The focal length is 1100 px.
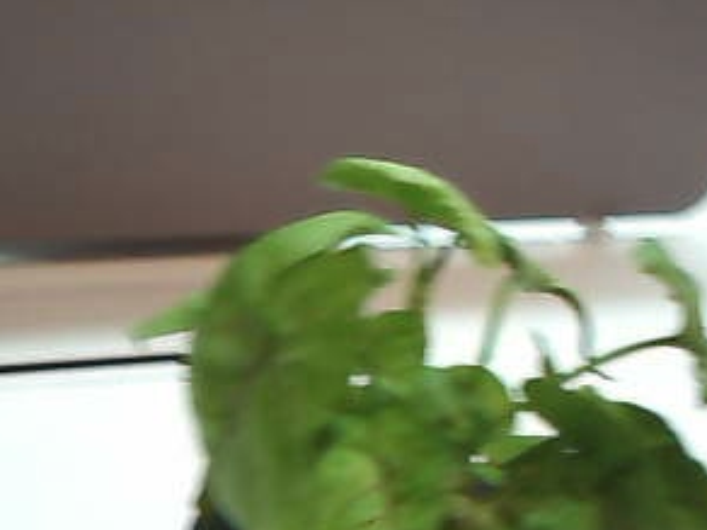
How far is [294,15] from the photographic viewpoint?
734 millimetres

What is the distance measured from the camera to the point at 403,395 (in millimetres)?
314

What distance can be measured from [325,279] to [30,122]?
52.2 cm

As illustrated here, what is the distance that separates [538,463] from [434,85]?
52.6 cm

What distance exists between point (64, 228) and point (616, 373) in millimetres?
389

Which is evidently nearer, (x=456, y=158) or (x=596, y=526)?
(x=596, y=526)

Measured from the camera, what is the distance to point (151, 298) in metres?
0.757

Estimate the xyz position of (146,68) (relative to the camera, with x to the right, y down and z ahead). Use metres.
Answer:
(-0.138, -0.131, 0.721)

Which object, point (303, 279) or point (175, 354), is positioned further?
point (175, 354)

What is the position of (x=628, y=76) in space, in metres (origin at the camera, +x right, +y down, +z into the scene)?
(0.208, -0.144, 0.852)

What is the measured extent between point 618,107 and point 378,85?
0.201 metres

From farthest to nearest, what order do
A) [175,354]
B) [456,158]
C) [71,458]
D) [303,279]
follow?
[456,158] > [175,354] > [71,458] > [303,279]

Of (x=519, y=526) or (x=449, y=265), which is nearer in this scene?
(x=519, y=526)

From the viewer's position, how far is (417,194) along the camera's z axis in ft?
1.137

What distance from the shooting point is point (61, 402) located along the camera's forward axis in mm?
643

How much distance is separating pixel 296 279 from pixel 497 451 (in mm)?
95

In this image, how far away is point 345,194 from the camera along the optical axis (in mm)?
827

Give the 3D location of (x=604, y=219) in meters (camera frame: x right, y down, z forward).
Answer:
(0.204, -0.039, 0.925)

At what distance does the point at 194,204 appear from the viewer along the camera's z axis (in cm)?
79.0

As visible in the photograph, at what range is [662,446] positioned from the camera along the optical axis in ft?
1.045

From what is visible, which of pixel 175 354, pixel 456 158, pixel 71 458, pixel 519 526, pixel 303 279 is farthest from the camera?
pixel 456 158

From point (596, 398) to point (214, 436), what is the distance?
110 mm

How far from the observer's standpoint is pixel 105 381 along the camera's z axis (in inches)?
26.23
